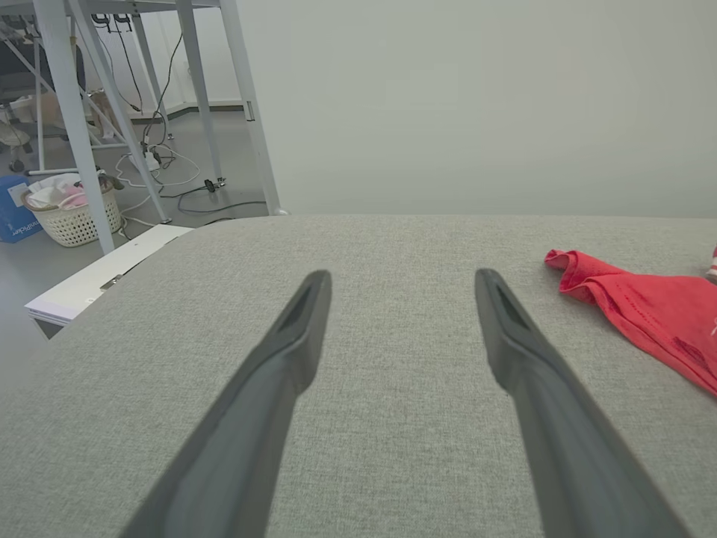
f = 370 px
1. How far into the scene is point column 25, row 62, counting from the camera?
176.2 cm.
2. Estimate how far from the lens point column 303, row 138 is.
66.5 cm.
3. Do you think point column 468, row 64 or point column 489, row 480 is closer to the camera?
Point column 489, row 480.
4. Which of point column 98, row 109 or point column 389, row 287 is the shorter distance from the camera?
Point column 389, row 287.
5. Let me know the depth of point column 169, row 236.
88.0 cm.
